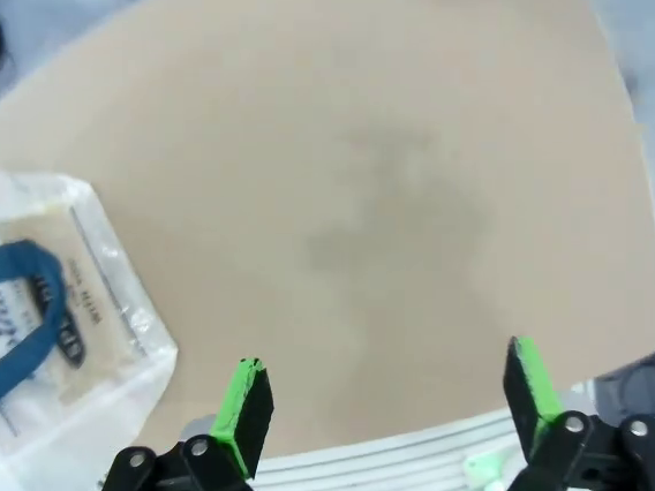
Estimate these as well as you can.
<question>Range to the spot at (233, 130) in inches?</question>
<answer>Seen from the camera, the spot at (233, 130) lies at a depth of 17.5 inches.</answer>
<question>Checking: how far is the spot at (194, 255) from my camera right now in inches?</question>
<answer>The z-distance from the camera to the spot at (194, 255) is 18.2 inches.</answer>
<question>How far off is the spot at (475, 67) from whoever took this picture in inches?</question>
<answer>The spot at (475, 67) appears at a camera distance of 16.0 inches.</answer>
<question>How much distance separates the camera from the spot at (394, 5) in inches?</question>
<answer>From the viewpoint of this photo, the spot at (394, 5) is 16.1 inches away.</answer>
<question>Give me the range from the camera to the spot at (331, 392). (Unit: inches)</question>
<answer>From the look of it, the spot at (331, 392) is 18.0 inches from the camera.</answer>
<question>Is the spot at (529, 152) more than 30 inches from where the picture was taken?</question>
<answer>no</answer>
<question>Checking: how far is the spot at (194, 255) from the spot at (529, 152) in inches?</question>
<answer>The direct distance between the spot at (194, 255) and the spot at (529, 152) works out to 15.3 inches.</answer>
